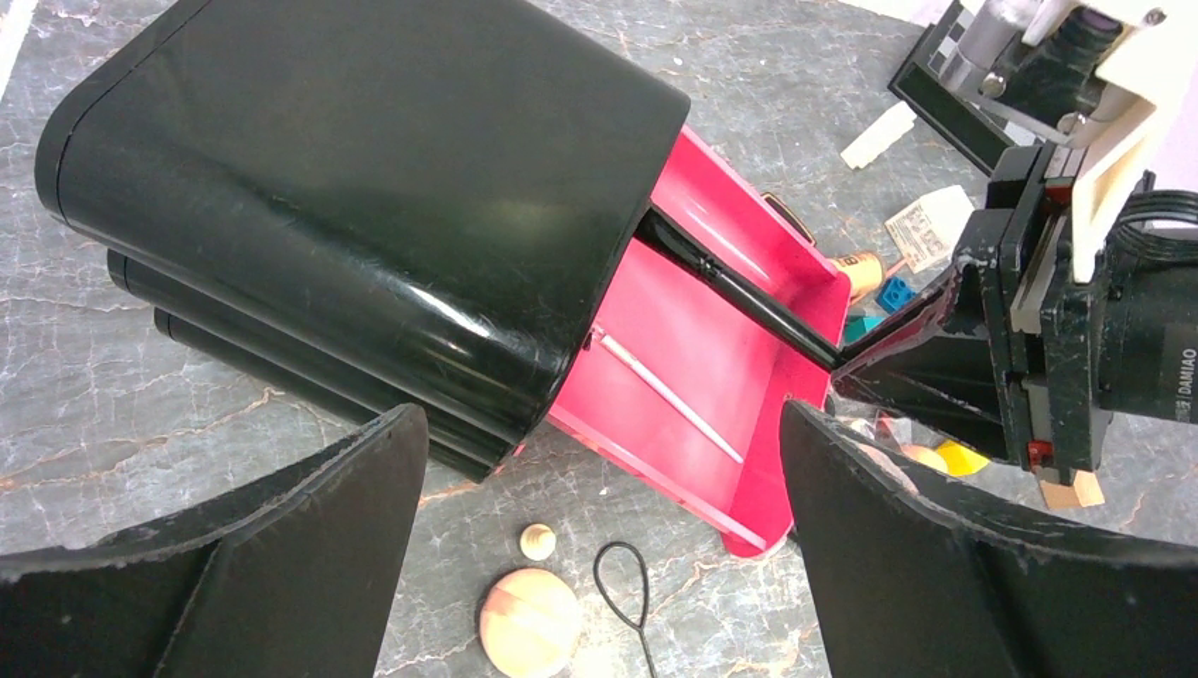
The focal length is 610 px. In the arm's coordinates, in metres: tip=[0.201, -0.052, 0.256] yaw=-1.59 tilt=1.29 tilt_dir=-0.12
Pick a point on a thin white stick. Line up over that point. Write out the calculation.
Thin white stick: pixel (609, 342)
Where the gripper would land: (474, 523)
Gap right in the picture ≈ 0.043 m
Gap up in the picture ≈ 0.071 m
Picture right, in the arm's axes = (cos(yaw), sin(yaw)) = (cos(-1.59), sin(-1.59)) = (-0.019, -1.000)
Picture up, in the arm's axes = (-sin(yaw), cos(yaw)) = (1.000, -0.019)
Move = gap right × picture right + gap up × picture up = 0.043 × (-0.019, -1.000) + 0.071 × (1.000, -0.019) = (0.070, -0.044) m
Target = tip + move = (0.201, -0.052) + (0.070, -0.044) = (0.271, -0.096) m
Length of the move = √(0.070² + (-0.044)²) = 0.083 m
Lined up before moving (within 0.02 m)? 0.083 ≥ 0.02, so no
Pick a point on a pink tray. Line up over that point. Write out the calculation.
Pink tray: pixel (729, 370)
Where the gripper would land: (474, 523)
Gap right in the picture ≈ 0.121 m
Gap up in the picture ≈ 0.072 m
Picture right, in the arm's axes = (cos(yaw), sin(yaw)) = (cos(-1.59), sin(-1.59)) = (-0.019, -1.000)
Picture up, in the arm's axes = (-sin(yaw), cos(yaw)) = (1.000, -0.019)
Move = gap right × picture right + gap up × picture up = 0.121 × (-0.019, -1.000) + 0.072 × (1.000, -0.019) = (0.070, -0.122) m
Target = tip + move = (0.201, -0.052) + (0.070, -0.122) = (0.271, -0.174) m
Length of the move = √(0.070² + (-0.122)²) = 0.141 m
Lined up before moving (within 0.02 m)? 0.141 ≥ 0.02, so no
